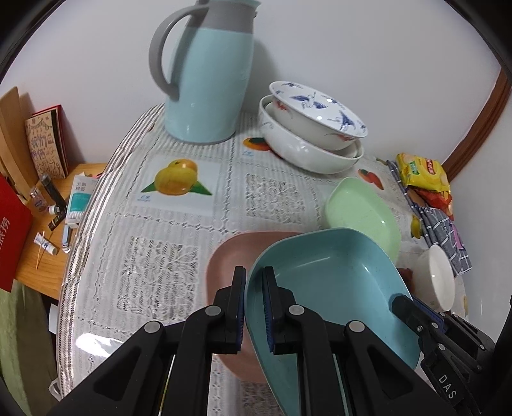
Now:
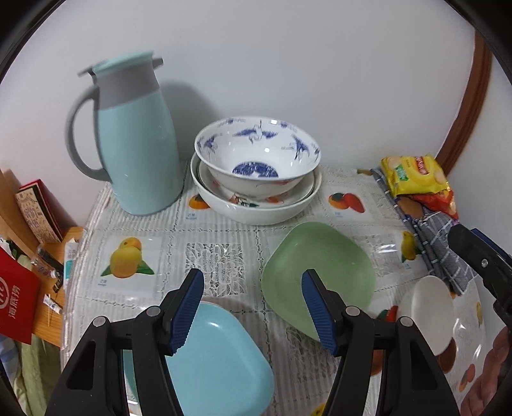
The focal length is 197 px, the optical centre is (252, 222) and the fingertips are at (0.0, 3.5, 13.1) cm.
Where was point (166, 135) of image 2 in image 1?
[244, 78]
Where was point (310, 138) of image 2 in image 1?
[356, 116]
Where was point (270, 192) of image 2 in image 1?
[329, 145]
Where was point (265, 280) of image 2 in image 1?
[323, 216]
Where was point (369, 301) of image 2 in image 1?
[395, 256]
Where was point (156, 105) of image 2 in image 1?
[247, 45]
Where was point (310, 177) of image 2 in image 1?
[353, 146]
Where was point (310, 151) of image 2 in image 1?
[356, 126]
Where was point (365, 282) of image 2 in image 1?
[392, 240]
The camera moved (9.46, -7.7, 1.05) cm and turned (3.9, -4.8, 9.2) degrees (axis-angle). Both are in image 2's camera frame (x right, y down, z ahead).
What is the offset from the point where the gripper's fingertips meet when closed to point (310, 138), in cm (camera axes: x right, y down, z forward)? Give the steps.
Same point in image 1: (356, 116)
Lens distortion: too large to triangulate
Estimated depth ≈ 27.9 cm
Right of the camera ≈ 9.1 cm
Down from the camera ≈ -13.2 cm
Offset = (right, down, depth) − fingertips = (9.1, -13.2, 27.9) − (0.0, 3.5, 13.1) = (9.1, -16.7, 14.8) cm
Between the fingers? no
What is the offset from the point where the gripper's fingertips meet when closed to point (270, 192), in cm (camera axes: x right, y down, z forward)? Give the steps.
Same point in image 1: (329, 145)
Lens distortion: too large to triangulate
Estimated depth ≈ 23.8 cm
Right of the camera = (x − centre x) × depth ÷ focal length = (270 − 252) × 23.8 ÷ 197 = 2.2 cm
Down from the camera = (y − centre y) × depth ÷ focal length = (192 − 222) × 23.8 ÷ 197 = -3.6 cm
Offset = (right, down, depth) − fingertips = (2.2, -3.6, 23.8) − (0.0, 3.5, 13.1) = (2.2, -7.1, 10.7) cm
Between the fingers? no
